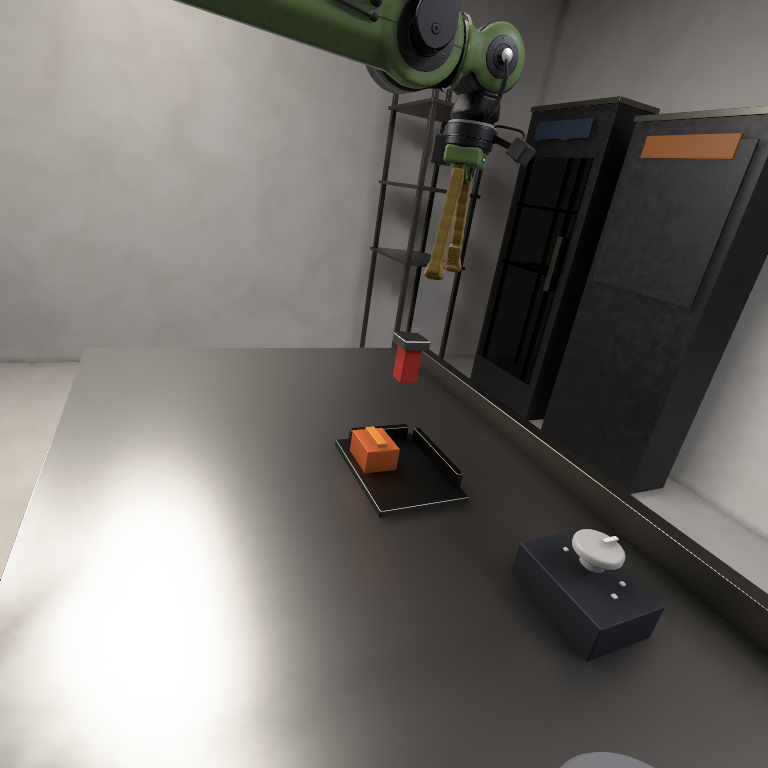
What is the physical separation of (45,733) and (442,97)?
378.0 centimetres

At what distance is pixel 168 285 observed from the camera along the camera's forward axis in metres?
3.085

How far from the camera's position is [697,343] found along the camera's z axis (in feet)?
7.307

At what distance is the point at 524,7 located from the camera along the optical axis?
10.731 ft

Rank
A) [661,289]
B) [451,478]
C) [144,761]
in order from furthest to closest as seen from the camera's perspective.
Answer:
[661,289]
[451,478]
[144,761]

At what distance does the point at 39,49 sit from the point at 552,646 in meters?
3.363

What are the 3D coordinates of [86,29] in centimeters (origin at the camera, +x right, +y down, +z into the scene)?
(-154.4, -184.0, 243.5)

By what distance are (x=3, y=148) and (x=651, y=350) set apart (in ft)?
11.649

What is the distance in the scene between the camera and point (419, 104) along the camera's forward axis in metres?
2.739

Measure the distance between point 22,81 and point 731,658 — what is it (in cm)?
348.5

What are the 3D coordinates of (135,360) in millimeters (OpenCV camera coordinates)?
(-544, -51, 1026)

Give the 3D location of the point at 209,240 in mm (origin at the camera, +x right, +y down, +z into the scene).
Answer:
(-1144, -941, 3074)

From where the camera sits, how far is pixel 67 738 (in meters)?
0.362

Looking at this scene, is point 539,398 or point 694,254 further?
point 539,398

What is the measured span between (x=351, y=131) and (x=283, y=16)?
117.24 inches

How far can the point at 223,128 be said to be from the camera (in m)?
2.852

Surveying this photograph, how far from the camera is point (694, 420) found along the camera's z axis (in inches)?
103.83

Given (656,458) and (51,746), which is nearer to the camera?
(51,746)

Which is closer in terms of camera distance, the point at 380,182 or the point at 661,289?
the point at 661,289

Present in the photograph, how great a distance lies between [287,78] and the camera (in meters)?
2.879

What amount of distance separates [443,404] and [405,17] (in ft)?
2.327

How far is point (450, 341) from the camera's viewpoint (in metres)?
4.194

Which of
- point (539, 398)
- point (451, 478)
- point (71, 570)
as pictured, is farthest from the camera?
point (539, 398)
